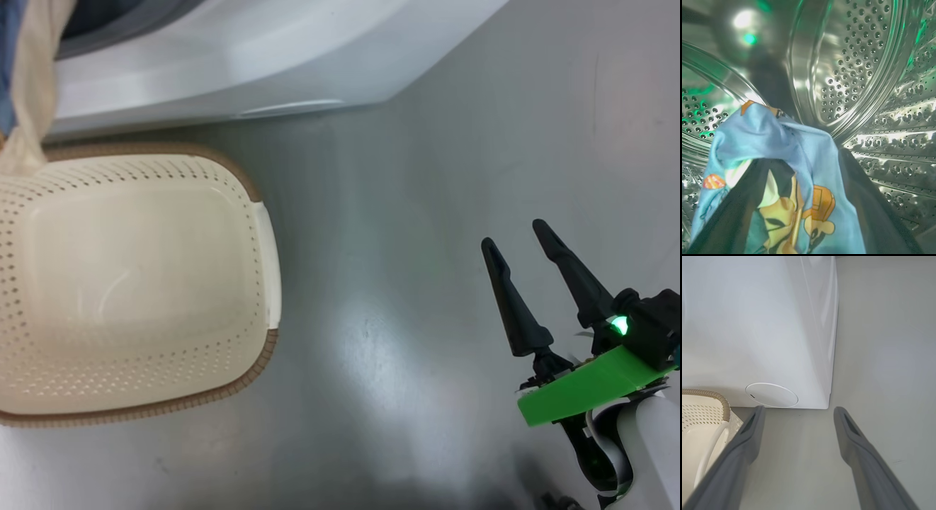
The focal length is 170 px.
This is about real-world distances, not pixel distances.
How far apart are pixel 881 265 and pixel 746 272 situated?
2.172 ft

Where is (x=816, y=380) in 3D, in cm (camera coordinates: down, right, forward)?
(-0.4, 1.3, 28.7)

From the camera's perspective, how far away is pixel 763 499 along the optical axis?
0.331m

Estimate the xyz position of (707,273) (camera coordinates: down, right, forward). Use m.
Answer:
(-0.100, -0.091, 0.146)

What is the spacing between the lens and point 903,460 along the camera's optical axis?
12.28 inches

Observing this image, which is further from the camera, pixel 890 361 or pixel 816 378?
pixel 890 361

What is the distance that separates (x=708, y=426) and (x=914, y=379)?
1.697 ft

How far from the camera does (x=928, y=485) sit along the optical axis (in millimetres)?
285

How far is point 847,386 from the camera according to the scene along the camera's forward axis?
414 millimetres

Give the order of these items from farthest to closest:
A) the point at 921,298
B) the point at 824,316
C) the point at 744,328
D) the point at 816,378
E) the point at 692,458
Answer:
the point at 921,298
the point at 692,458
the point at 824,316
the point at 816,378
the point at 744,328

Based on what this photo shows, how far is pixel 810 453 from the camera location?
0.355 meters

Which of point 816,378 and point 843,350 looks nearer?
point 816,378

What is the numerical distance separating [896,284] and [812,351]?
1.626ft

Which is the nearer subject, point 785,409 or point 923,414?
point 923,414

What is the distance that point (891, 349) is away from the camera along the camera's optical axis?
43.6 centimetres

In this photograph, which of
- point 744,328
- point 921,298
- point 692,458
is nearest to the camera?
point 744,328

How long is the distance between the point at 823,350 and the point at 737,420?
0.205 m

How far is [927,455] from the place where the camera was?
0.308m

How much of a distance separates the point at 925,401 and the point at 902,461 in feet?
0.417

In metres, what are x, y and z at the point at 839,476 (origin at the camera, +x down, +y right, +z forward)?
(0.171, 0.056, 0.322)

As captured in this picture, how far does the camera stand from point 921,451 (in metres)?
0.312

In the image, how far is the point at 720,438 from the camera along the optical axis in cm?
25.9

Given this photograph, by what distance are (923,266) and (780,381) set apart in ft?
2.028
